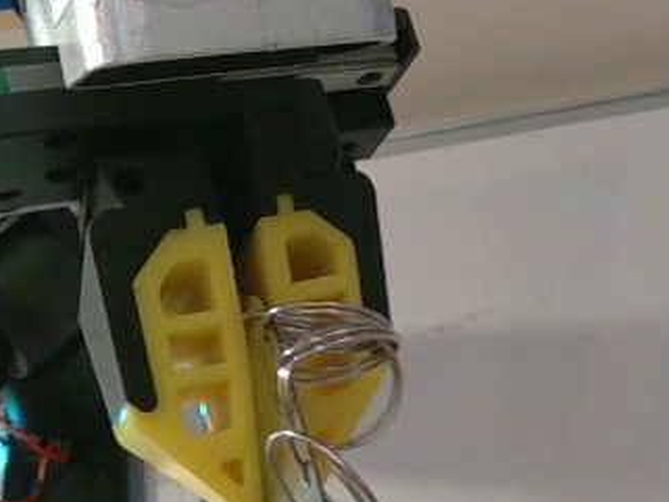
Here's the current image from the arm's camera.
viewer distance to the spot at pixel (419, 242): 596 millimeters
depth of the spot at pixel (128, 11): 100 millimeters
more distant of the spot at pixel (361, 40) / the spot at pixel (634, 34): the spot at pixel (634, 34)
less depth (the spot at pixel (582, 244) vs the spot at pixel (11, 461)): the spot at pixel (11, 461)
